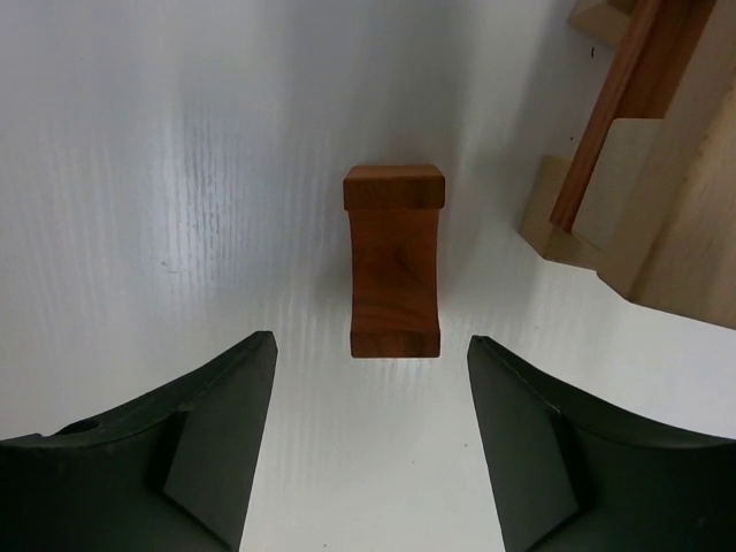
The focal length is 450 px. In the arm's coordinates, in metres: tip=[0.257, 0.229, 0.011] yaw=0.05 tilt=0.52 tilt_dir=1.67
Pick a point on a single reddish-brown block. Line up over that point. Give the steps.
Single reddish-brown block: at (393, 258)
Spot straight below the gripper: (368, 345)
Offset right in the picture: about 0.008 m
Offset up in the picture: about 0.026 m
Picture right, in the arm's axes = (cos(yaw), sin(yaw)) = (cos(0.05), sin(0.05)) = (0.999, 0.050)
Picture up, in the arm's axes = (-sin(yaw), cos(yaw)) = (-0.050, 0.999)
Move = offset right * picture right + offset up * picture up = 0.008 * (0.999, 0.050) + 0.026 * (-0.050, 0.999) = (0.007, 0.026) m
Target = tip + move = (0.257, 0.229) + (0.007, 0.026) = (0.264, 0.255) m
Length of the move = sqrt(0.007^2 + 0.026^2) = 0.027 m
Already lined up (within 0.02 m)? 0.027 >= 0.02, so no
